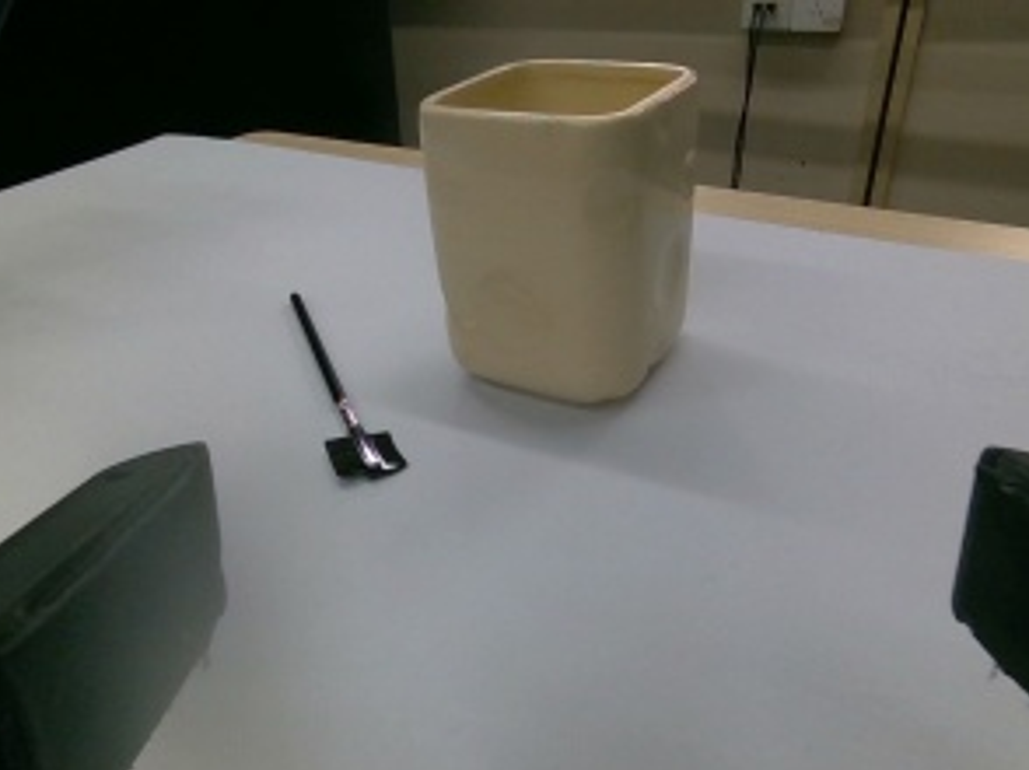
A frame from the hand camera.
The cup has a width of ninety-seven millimetres.
Of the flat brush and the cup, the one farther from the camera is the flat brush.
Between the cup near (558, 225) and the flat brush near (341, 397), the distance is one hundred seventeen millimetres.
